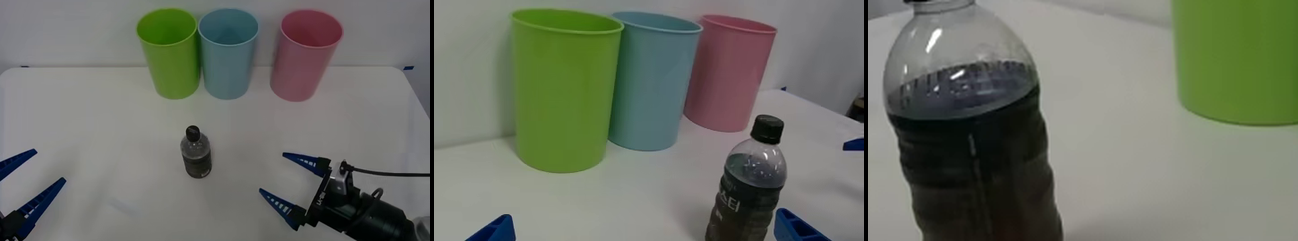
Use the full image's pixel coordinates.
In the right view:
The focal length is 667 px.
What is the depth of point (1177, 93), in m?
0.562
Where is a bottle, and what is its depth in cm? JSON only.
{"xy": [980, 159], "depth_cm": 27.7}
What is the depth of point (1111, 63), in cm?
67.4
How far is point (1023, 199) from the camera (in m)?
0.296
